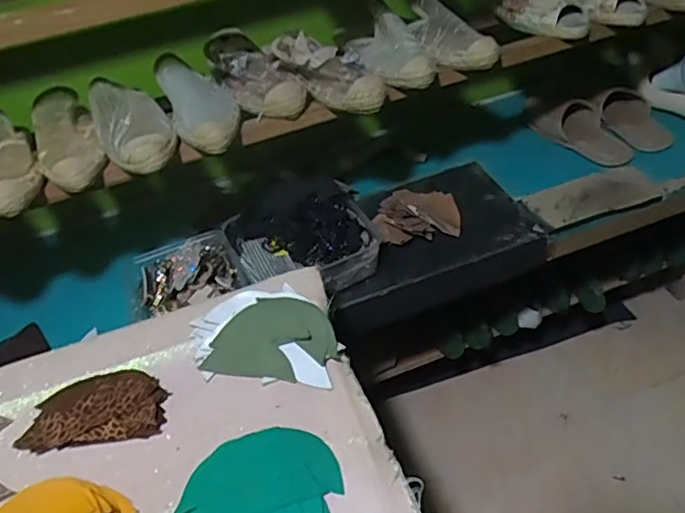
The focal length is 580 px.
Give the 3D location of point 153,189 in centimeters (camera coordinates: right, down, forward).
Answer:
(-34.4, -12.1, 107.8)

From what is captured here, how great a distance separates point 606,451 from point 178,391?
3.246 ft

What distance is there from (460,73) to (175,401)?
555 mm

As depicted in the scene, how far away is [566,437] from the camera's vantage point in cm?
126.4

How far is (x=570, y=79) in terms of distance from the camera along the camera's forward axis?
44.90 inches

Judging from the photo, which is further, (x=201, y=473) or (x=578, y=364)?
(x=578, y=364)

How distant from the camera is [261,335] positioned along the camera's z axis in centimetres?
63.6

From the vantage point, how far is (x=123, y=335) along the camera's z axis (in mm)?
678

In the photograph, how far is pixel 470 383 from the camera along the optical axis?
1.382 metres

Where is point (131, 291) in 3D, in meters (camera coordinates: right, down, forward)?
(-0.303, 0.051, 0.855)

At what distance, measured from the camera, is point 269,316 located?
644 mm

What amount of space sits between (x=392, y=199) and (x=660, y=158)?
1.497ft

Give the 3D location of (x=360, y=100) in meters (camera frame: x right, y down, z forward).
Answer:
(0.023, -0.193, 0.717)

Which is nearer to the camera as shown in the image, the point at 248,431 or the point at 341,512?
the point at 341,512

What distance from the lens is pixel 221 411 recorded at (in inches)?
23.73

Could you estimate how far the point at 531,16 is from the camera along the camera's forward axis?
817mm

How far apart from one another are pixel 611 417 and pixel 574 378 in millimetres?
113

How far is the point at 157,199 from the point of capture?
108.4 centimetres

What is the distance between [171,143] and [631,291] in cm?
120.2

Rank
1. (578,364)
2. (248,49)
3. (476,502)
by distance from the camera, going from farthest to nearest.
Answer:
(578,364) > (476,502) > (248,49)

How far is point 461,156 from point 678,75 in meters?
0.390

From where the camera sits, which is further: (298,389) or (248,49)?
(248,49)

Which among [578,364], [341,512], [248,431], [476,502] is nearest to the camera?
[341,512]
